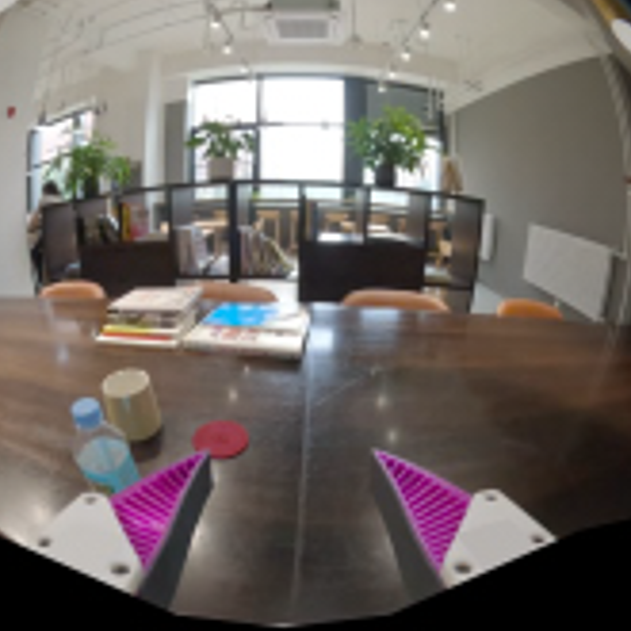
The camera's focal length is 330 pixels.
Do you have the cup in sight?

yep

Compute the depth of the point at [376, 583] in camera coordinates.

~265 millimeters

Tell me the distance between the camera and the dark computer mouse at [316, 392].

not in the image

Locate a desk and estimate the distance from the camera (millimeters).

[430, 395], 628 millimeters

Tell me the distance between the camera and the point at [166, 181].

~5742 millimeters

